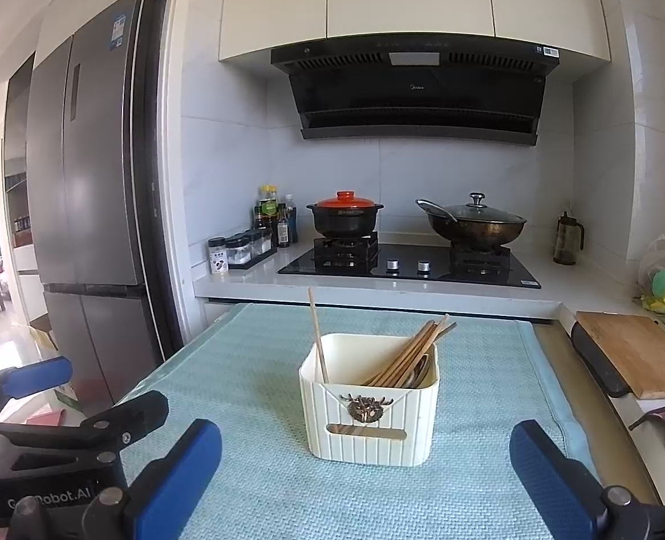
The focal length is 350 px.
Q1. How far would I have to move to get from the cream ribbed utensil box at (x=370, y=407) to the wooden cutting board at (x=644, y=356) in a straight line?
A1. 20.0 inches

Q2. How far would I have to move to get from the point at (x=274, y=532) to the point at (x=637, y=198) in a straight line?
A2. 42.9 inches

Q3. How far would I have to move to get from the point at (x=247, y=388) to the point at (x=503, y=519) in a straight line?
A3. 18.0 inches

